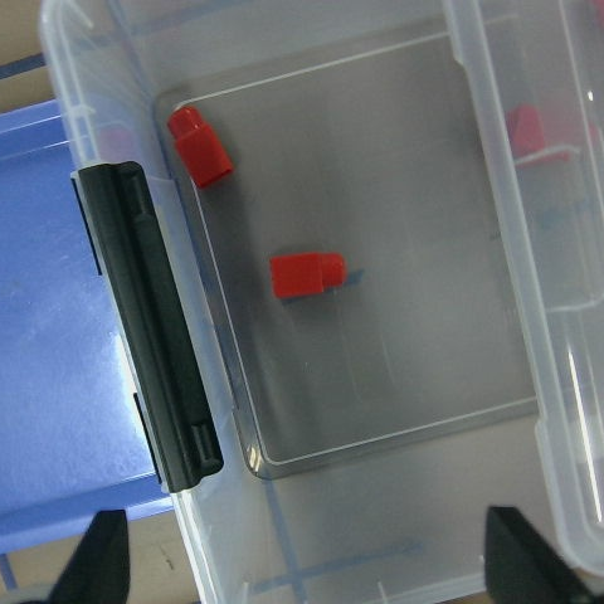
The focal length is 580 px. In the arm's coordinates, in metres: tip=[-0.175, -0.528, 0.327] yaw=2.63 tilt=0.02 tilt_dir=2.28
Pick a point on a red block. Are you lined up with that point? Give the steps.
Red block: at (206, 162)
Where the gripper would land: (273, 329)
Gap right in the image ~ -0.049 m
Gap up in the image ~ 0.132 m
Image right, in the arm's axes = (cos(yaw), sin(yaw)) = (cos(2.63), sin(2.63)) = (-0.872, 0.490)
Image up, in the arm's axes = (-sin(yaw), cos(yaw)) = (-0.490, -0.872)
Move = gap right * image right + gap up * image up = -0.049 * (-0.872, 0.490) + 0.132 * (-0.490, -0.872) = (-0.022, -0.139) m
Goal = tip + move = (-0.175, -0.528) + (-0.022, -0.139) = (-0.197, -0.667) m
Length of the move = sqrt((-0.022)**2 + (-0.139)**2) = 0.141 m
Lined up (within 0.02 m)? 0.141 >= 0.02, so no
